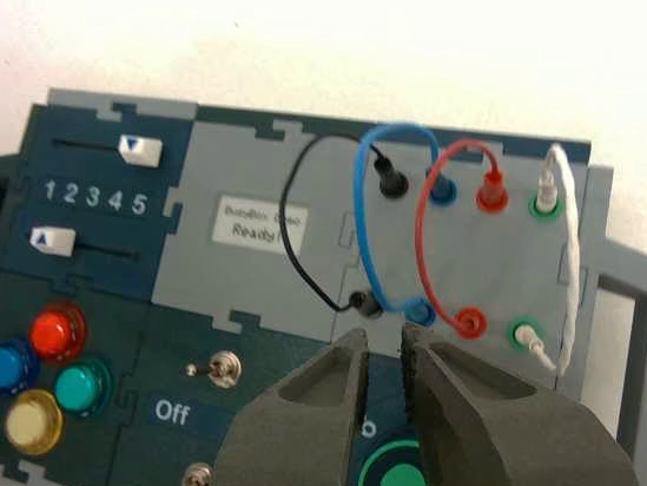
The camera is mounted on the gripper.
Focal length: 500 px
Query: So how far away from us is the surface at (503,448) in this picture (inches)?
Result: 2.8
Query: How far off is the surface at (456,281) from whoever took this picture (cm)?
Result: 21.9
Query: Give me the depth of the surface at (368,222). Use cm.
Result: 23.7
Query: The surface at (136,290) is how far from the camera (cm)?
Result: 26.6
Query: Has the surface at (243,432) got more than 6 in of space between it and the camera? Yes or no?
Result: no
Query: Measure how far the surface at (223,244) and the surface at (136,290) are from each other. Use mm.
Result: 53
